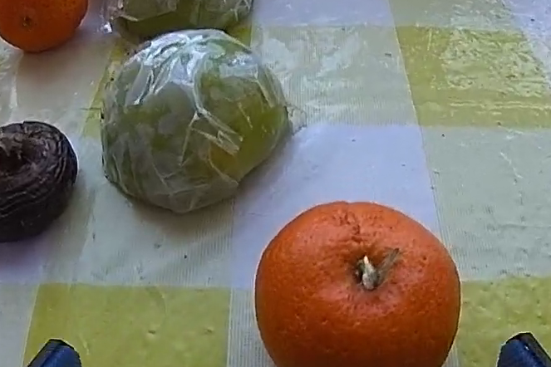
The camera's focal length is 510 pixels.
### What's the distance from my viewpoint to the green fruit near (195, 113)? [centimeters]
13.1 centimeters.

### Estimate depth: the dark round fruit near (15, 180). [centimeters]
Its depth is about 13.1 centimeters.

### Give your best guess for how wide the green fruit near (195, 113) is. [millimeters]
roughly 55 millimeters

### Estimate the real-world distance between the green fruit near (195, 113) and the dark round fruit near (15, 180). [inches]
Close to 2.2 inches.

